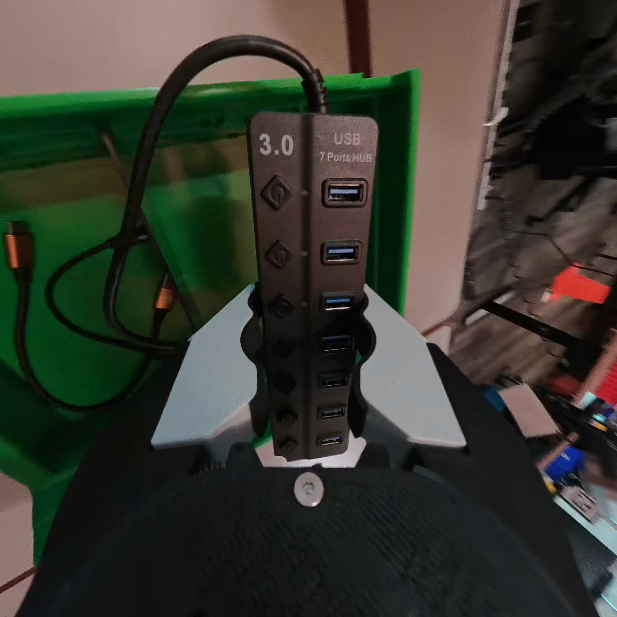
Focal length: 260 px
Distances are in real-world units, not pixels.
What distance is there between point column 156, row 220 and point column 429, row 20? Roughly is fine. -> 0.28 meters
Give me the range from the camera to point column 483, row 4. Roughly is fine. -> 0.23 meters
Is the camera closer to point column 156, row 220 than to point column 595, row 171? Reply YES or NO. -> YES
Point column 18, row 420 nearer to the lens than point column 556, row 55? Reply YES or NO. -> YES
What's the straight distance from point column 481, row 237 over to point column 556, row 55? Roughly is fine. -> 0.85 meters
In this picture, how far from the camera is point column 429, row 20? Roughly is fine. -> 0.22 meters
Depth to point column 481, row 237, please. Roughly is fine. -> 1.61 meters
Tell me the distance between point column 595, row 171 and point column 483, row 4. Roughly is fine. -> 1.97 meters
